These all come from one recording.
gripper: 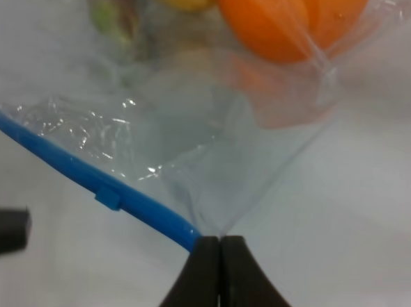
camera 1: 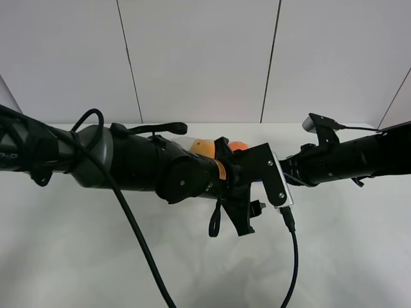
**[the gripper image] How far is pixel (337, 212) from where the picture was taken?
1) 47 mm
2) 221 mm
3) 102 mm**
2) 221 mm

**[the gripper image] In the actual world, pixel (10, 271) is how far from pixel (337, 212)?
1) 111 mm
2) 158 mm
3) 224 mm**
3) 224 mm

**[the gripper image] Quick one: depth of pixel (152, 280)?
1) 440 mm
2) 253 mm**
2) 253 mm

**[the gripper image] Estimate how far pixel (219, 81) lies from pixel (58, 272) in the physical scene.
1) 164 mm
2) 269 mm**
1) 164 mm

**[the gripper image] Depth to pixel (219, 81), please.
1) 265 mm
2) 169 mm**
1) 265 mm

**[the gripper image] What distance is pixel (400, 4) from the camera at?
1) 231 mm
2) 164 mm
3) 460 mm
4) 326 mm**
1) 231 mm

